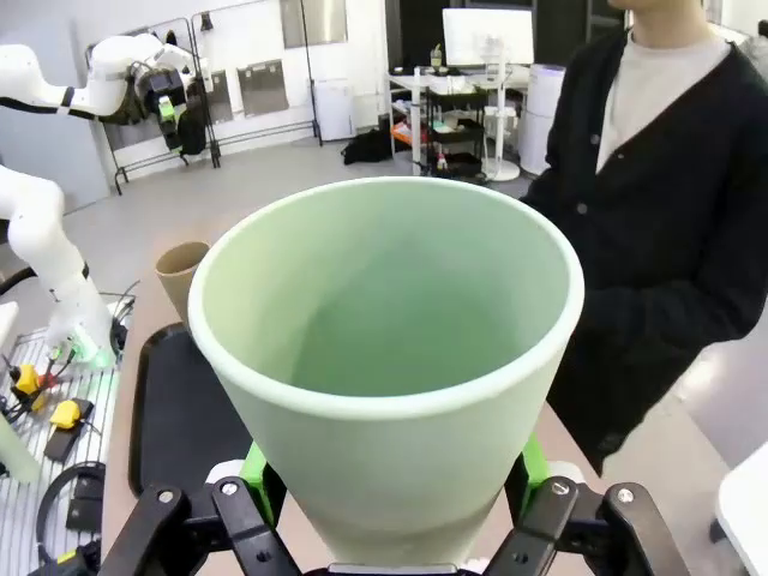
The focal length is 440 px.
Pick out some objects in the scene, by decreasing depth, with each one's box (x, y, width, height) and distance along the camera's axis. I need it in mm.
- metal clothes rack: [191, 0, 132, 168]; 3886 mm
- white cabinet: [314, 79, 41, 61]; 3768 mm
- metal clothes rack: [85, 18, 136, 178]; 3545 mm
- black bag: [176, 84, 30, 71]; 3426 mm
- black bag: [341, 130, 50, 36]; 3404 mm
- black tray: [428, 152, 54, 26]; 2976 mm
- black tray: [430, 119, 55, 25]; 2771 mm
- white cylindrical bin: [518, 65, 47, 110]; 2577 mm
- white computer monitor: [443, 8, 91, 58]; 2542 mm
- brown paper cup: [155, 241, 55, 85]; 593 mm
- black tray: [128, 324, 124, 193]; 536 mm

